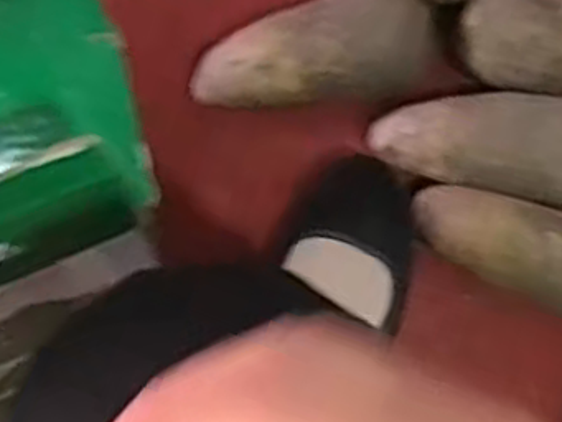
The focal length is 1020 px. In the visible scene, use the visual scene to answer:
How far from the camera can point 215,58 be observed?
72.7cm

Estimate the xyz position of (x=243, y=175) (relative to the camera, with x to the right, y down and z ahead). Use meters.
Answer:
(-0.028, -0.027, 0.771)

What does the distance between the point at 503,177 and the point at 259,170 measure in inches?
7.27

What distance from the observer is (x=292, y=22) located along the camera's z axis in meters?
0.71

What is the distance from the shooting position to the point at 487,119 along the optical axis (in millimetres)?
692

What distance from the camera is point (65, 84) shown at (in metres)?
0.35

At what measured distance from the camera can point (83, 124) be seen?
1.163 feet

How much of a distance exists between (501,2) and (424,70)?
0.230 feet

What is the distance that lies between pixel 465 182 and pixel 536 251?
6.8cm

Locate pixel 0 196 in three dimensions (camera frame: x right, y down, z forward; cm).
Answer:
(-7.5, -0.4, 27.4)

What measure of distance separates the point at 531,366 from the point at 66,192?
1.666 feet

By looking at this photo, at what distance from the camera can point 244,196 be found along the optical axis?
0.77 m

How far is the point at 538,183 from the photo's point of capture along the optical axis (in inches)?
27.16

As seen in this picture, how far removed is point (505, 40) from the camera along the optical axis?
710mm

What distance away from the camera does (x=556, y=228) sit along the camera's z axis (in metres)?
0.68

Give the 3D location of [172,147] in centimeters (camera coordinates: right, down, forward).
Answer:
(-8.1, -4.8, 76.6)
